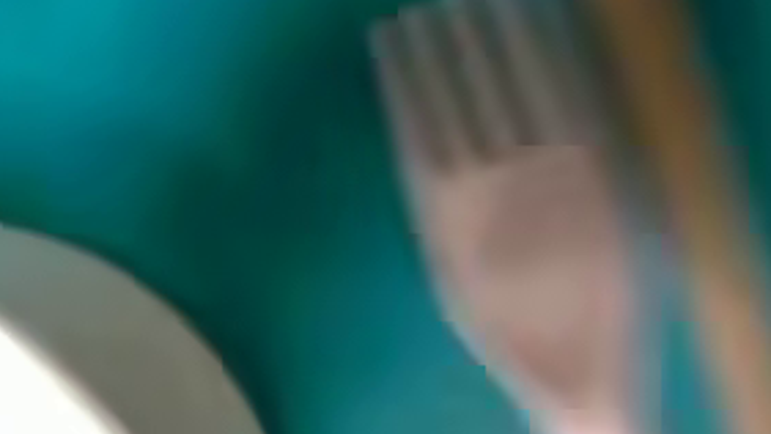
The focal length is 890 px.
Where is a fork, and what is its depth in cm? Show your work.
Location: (495, 122)
Edges: (470, 351), (635, 312)
Span in the image = sqrt((635 - 470)**2 + (351 - 312)**2) = 170 px
Real span ~ 2.3 cm
Distance from the camera = focal length * real span / span in the image = 890 * 2.3 / 170 = 12.0 cm
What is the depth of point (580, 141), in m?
0.115
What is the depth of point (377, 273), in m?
0.126
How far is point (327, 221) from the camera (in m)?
0.126
